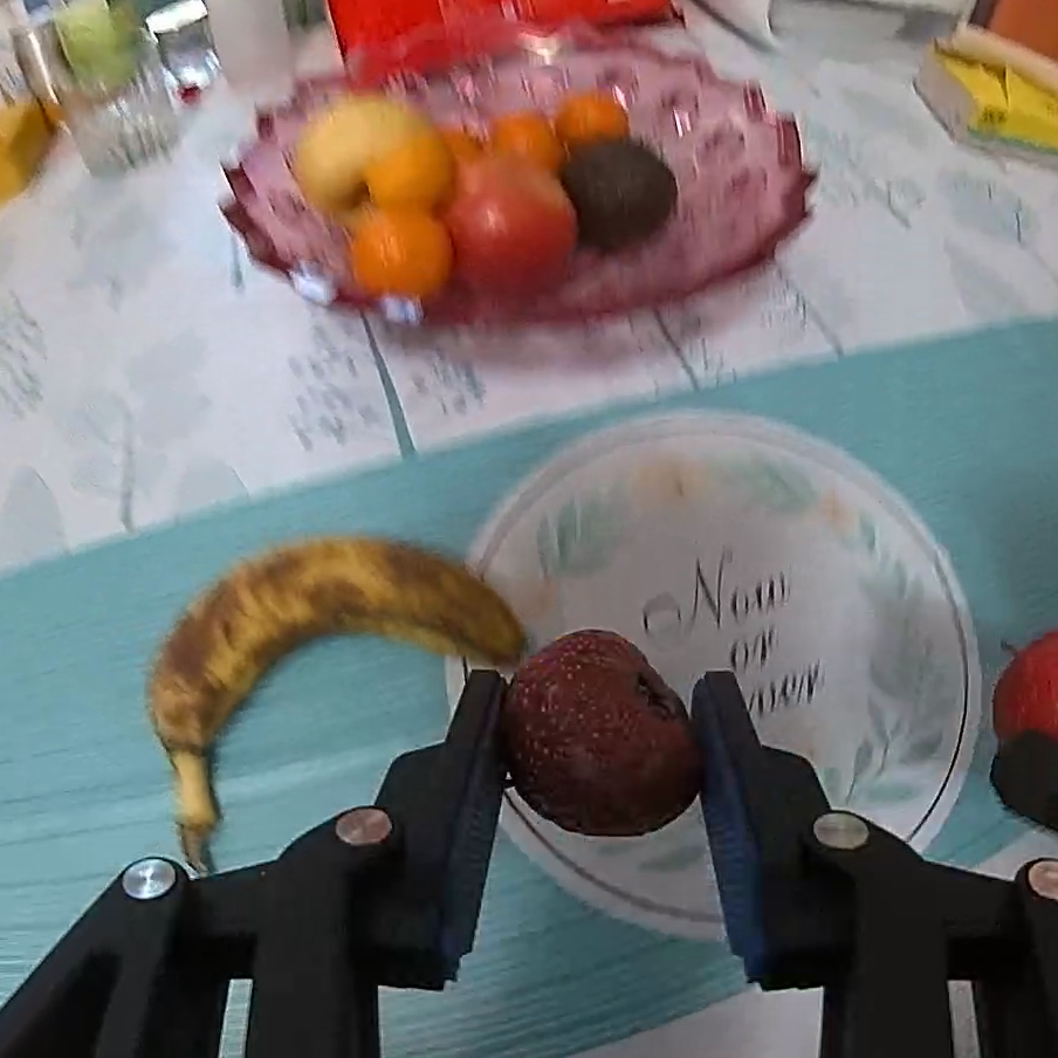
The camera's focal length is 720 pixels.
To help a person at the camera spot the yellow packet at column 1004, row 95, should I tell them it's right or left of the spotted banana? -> right
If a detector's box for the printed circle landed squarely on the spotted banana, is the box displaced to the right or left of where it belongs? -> left
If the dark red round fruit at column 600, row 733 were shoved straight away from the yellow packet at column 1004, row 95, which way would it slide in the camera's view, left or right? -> left
